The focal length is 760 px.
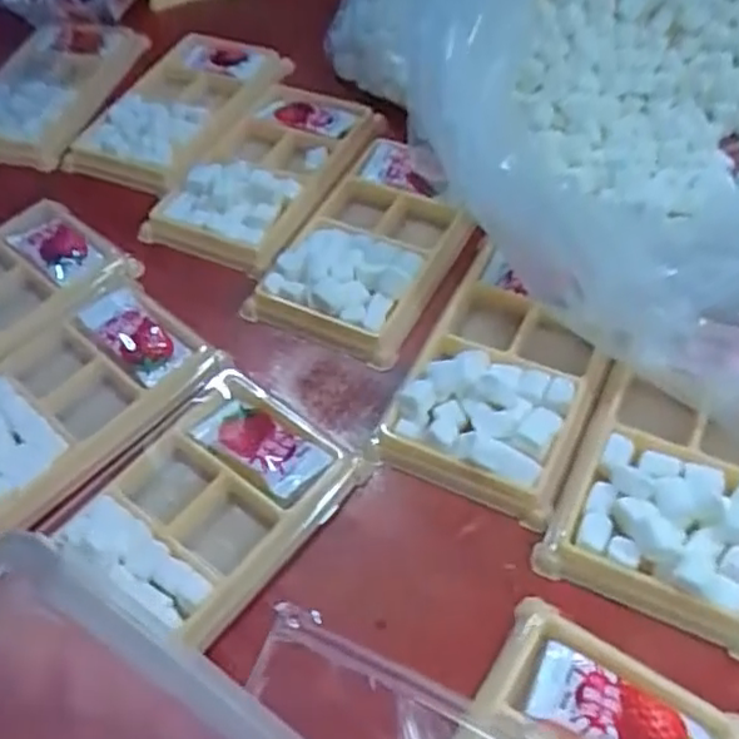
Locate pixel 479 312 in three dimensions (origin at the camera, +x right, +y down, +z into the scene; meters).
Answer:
(0.051, -0.026, 0.352)

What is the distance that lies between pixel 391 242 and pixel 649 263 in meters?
0.121

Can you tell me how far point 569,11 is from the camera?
435 millimetres

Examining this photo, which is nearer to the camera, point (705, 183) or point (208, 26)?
point (705, 183)

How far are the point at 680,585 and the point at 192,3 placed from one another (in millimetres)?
450

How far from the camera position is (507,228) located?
0.362 metres

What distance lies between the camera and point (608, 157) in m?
0.391

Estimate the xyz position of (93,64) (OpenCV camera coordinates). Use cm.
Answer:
(-18.8, -20.7, 51.5)

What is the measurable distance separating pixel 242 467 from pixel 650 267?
0.190m

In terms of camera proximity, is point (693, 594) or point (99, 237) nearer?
point (693, 594)

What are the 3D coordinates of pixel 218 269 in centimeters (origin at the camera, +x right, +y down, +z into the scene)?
(-7.7, -5.1, 38.8)

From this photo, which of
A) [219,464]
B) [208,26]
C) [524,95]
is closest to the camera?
[219,464]

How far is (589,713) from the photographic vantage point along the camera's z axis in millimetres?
240

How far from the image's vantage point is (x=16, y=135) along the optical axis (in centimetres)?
44.6

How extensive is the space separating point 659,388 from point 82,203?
312 millimetres

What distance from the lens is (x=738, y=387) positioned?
0.996 feet

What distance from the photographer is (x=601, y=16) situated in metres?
0.431

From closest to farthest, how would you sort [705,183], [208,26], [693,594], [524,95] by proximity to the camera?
[693,594] < [705,183] < [524,95] < [208,26]

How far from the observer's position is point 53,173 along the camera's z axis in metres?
0.433

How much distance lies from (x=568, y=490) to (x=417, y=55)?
22.4 cm

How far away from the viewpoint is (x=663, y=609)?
0.867 feet

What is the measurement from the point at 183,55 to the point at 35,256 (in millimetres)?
196

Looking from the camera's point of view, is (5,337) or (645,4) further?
(645,4)
